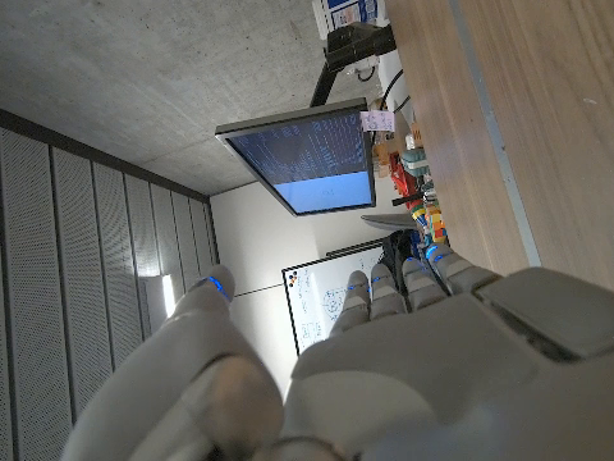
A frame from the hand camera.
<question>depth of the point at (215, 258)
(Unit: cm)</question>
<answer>Roughly 253.4 cm.</answer>
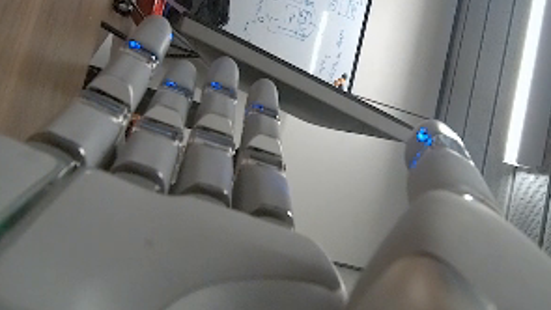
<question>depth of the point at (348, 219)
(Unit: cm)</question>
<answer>Roughly 239.3 cm.</answer>
